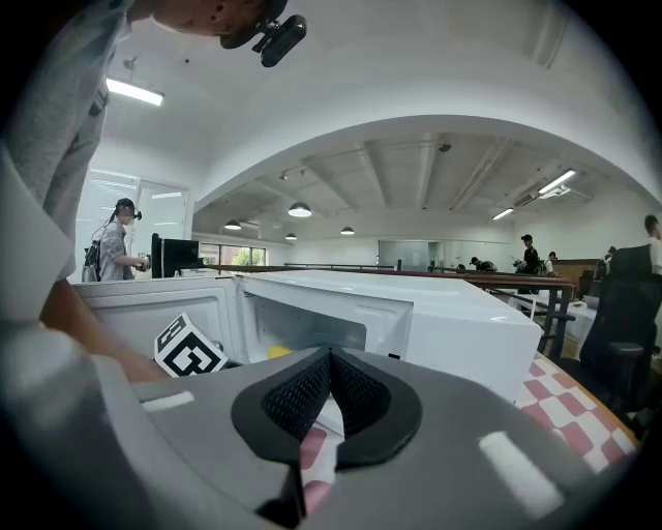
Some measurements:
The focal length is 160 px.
What's the z-distance of the spot at pixel (261, 231) from the camera (metres)? Digits only.
=> 4.93
Please tell me the depth of the spot at pixel (412, 325) as seen from the camera. In metres, please. Digits only.
=> 0.10
Distance from camera: which is greater, the spot at pixel (462, 371) or the spot at pixel (386, 214)?
=> spot at pixel (386, 214)
Measure the spot at pixel (462, 228) to the spot at pixel (462, 371), straight line. In metres, please. Digits only.
=> 6.04
Tell me the distance between the spot at pixel (229, 150) and the spot at pixel (274, 361). In metres, please. Digits only.
=> 3.05
Is the spot at pixel (274, 361) less than 0.2 m out from the lens? True or false?
=> True.
Let me check the distance from the spot at pixel (261, 231) to the spot at pixel (386, 214). In metres, please. Digits only.
=> 4.25
